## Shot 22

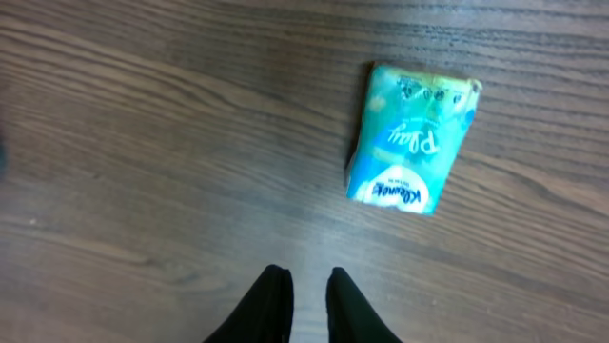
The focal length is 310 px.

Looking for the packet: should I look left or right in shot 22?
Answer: Right.
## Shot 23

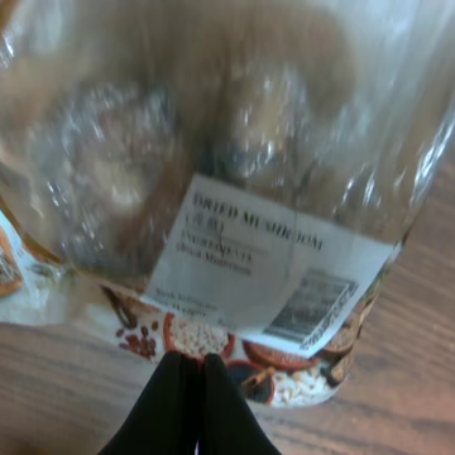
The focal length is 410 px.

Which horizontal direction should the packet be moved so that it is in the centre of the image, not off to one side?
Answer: Right.
